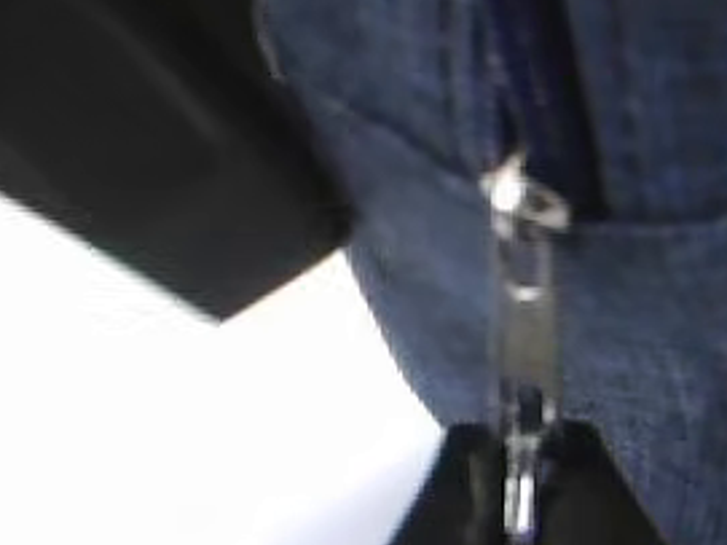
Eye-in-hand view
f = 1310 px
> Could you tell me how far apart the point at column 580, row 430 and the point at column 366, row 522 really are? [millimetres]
109
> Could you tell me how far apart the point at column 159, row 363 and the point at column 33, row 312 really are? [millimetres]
42
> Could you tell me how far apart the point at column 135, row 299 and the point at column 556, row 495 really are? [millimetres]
195
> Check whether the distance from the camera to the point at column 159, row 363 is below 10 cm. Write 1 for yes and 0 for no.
0
